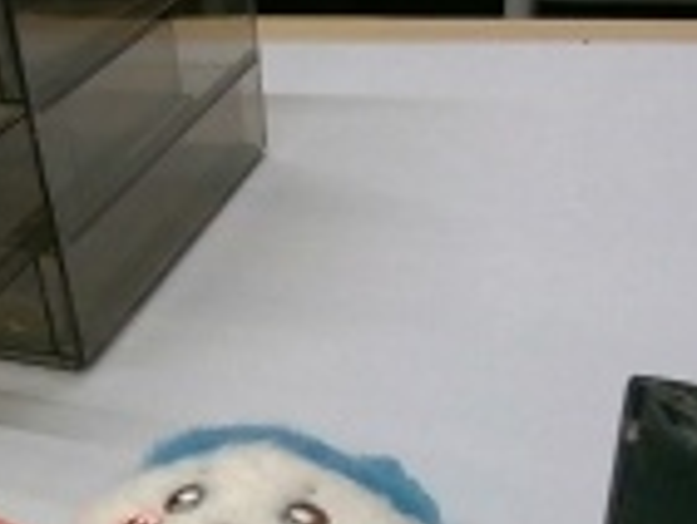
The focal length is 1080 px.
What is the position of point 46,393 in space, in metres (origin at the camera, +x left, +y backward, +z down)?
(0.074, -0.257, 0.032)

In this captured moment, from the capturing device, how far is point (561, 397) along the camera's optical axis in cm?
24.9

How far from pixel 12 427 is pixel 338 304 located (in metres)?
0.091

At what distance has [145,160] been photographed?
0.285 metres

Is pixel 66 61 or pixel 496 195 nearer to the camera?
pixel 66 61

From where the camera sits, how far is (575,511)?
21.8 centimetres

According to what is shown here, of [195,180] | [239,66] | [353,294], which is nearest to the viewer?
[353,294]

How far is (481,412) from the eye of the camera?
24.5 cm

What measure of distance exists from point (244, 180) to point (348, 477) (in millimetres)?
182

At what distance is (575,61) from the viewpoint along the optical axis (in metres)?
0.421

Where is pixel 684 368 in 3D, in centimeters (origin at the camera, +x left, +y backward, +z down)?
(-7.3, -25.7, 2.5)

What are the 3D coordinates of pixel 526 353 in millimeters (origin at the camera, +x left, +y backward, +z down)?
(-40, -264, 22)

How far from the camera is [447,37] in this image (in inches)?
18.02

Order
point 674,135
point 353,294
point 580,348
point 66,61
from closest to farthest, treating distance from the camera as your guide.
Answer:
1. point 66,61
2. point 580,348
3. point 353,294
4. point 674,135

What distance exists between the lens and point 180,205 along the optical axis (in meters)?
0.307

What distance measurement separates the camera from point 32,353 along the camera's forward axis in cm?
26.3

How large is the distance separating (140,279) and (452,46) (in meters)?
0.204

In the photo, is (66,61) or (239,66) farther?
(239,66)

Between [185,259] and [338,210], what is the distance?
1.98 inches

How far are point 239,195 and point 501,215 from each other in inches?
3.20

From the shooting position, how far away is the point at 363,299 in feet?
0.945

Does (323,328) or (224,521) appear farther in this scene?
(323,328)

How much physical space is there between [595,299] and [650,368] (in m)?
0.030
